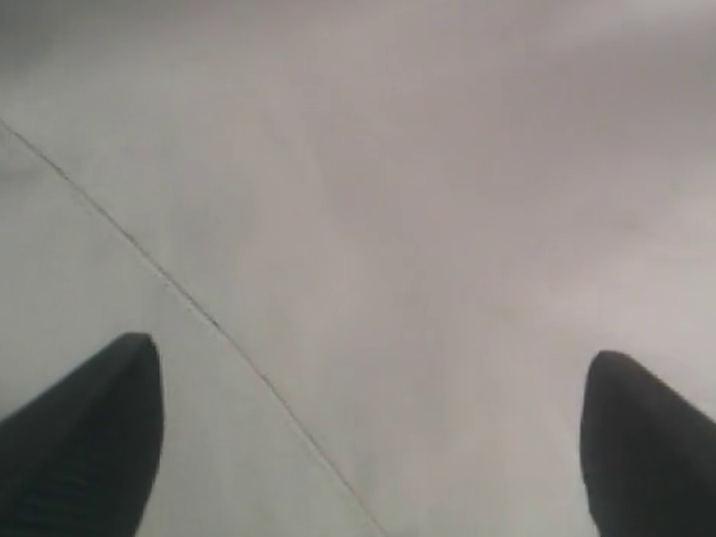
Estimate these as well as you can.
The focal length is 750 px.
<question>Tell me how far into the scene the spot at pixel <233, 120> sits, measured from the camera. (in mm)</question>
<answer>The depth of the spot at pixel <233, 120> is 316 mm.</answer>
<question>What distance separates the spot at pixel <546, 219> from the camera, in mm?</question>
<answer>Relative to the camera, the spot at pixel <546, 219> sits at a depth of 336 mm.</answer>
<question>Less than 600 mm from the camera: is that where the spot at pixel <528, 426> is? Write 1 for yes and 0 for no.</question>
<answer>1</answer>
<question>How far does the camera sit from the spot at pixel <558, 283>, in mm?</question>
<answer>The spot at pixel <558, 283> appears at a camera distance of 325 mm.</answer>
<question>Depth reading at the spot at pixel <222, 298>, in mm?</question>
<answer>The camera is separated from the spot at pixel <222, 298> by 303 mm.</answer>
<question>From where this photo was taken, how far away is the spot at pixel <435, 385>, in mm?</question>
<answer>The picture puts the spot at pixel <435, 385> at a depth of 309 mm.</answer>
